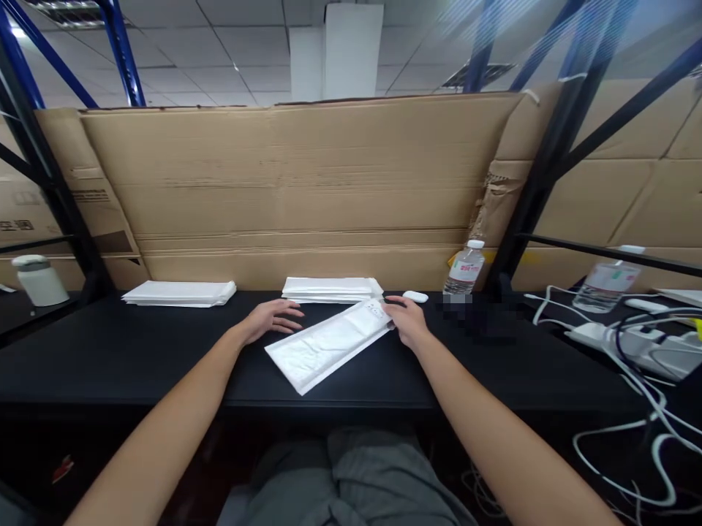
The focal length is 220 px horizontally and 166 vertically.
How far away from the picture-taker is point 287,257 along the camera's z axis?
61.9 centimetres

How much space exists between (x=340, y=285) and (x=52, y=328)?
30.52 inches

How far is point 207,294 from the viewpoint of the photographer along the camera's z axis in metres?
0.515

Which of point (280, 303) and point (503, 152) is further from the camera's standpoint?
point (503, 152)

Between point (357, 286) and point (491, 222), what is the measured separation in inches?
15.79

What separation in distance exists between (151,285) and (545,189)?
3.370 ft

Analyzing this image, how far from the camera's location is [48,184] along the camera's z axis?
38.3 centimetres

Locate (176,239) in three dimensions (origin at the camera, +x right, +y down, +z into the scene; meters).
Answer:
(-0.484, -0.085, 0.540)

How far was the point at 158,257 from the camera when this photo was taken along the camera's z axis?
21.75 inches

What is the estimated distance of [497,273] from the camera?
71.4 centimetres

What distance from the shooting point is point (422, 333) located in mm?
415

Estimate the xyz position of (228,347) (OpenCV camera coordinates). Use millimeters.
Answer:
(-200, 180, 336)

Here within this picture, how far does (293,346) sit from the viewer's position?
38.2 cm

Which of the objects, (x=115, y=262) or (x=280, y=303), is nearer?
(x=280, y=303)

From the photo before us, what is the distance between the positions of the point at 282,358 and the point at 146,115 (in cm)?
69.3

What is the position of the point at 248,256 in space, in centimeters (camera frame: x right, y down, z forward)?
(-29.7, -2.4, 60.3)

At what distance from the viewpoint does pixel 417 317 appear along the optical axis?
45.2 cm

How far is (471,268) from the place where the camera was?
0.631 m

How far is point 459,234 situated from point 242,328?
62.3 cm

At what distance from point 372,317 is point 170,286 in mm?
525

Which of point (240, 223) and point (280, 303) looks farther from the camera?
point (240, 223)
